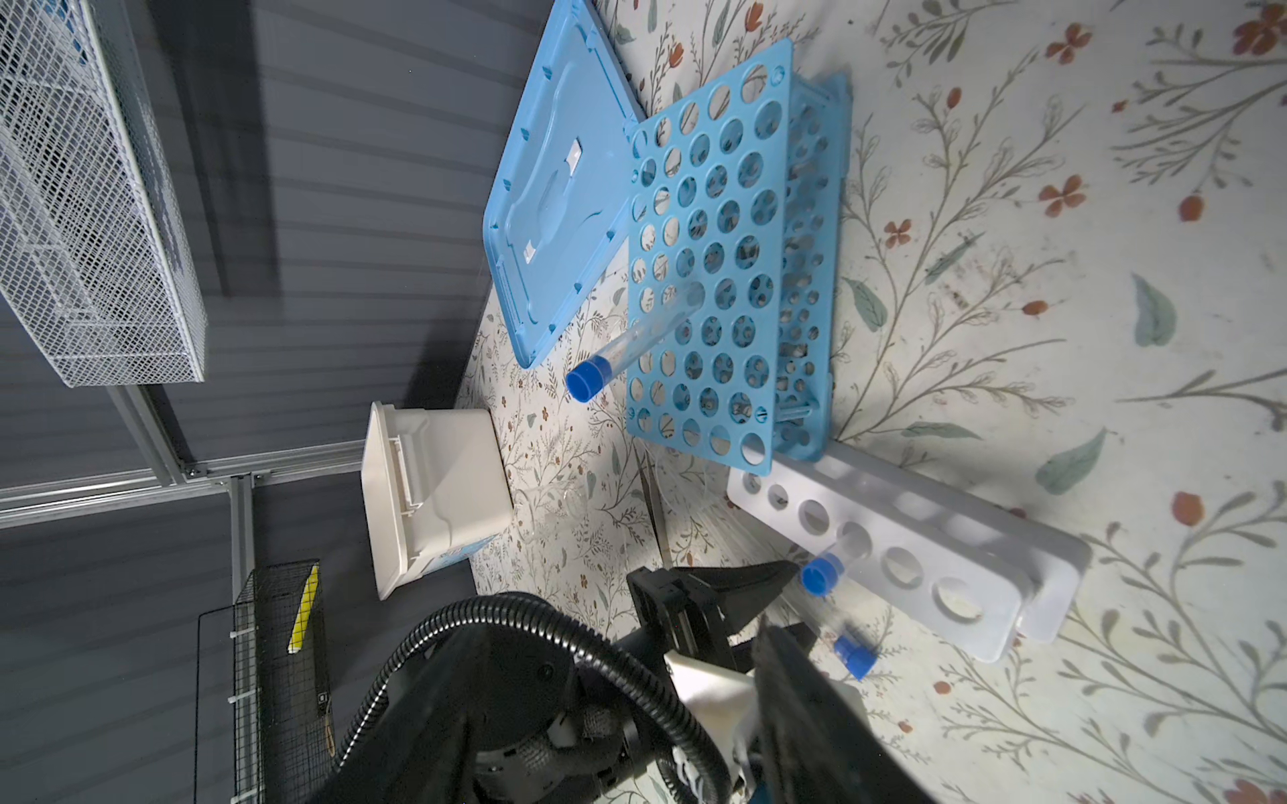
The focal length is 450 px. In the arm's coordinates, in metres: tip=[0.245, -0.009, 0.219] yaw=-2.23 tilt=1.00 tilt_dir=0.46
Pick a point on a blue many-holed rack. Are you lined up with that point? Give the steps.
Blue many-holed rack: at (744, 155)
Where the gripper would land if it went straight down: (971, 478)
Error right in the picture ≈ -0.089 m
Error up in the picture ≈ 0.155 m
Picture right, in the arm's axes = (cos(yaw), sin(yaw)) = (cos(-2.23), sin(-2.23)) = (-0.612, -0.790)
Picture up, in the arm's axes = (-sin(yaw), cos(yaw)) = (0.790, -0.612)
Move = error right * picture right + error up * picture up = -0.089 * (-0.612, -0.790) + 0.155 * (0.790, -0.612) = (0.177, -0.025) m
Target = tip + move = (0.245, -0.009) + (0.177, -0.025) = (0.422, -0.034) m
Distance to move = sqrt(0.177^2 + (-0.025)^2) = 0.179 m
Lined up (within 0.02 m)? 0.179 >= 0.02, so no
